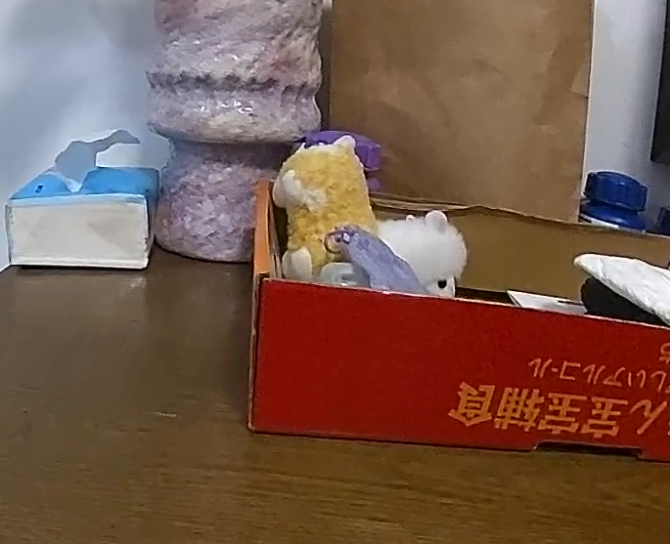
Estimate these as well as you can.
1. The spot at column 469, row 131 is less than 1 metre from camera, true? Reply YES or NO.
YES
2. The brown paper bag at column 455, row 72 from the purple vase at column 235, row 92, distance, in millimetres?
164 millimetres or so.
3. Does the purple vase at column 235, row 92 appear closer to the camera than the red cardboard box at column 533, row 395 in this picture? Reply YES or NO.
NO
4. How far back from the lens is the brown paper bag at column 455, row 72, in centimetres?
That's 53.2 centimetres.
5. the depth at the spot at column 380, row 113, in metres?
Maybe 0.554 metres.
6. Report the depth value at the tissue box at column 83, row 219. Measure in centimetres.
Around 48.8 centimetres.
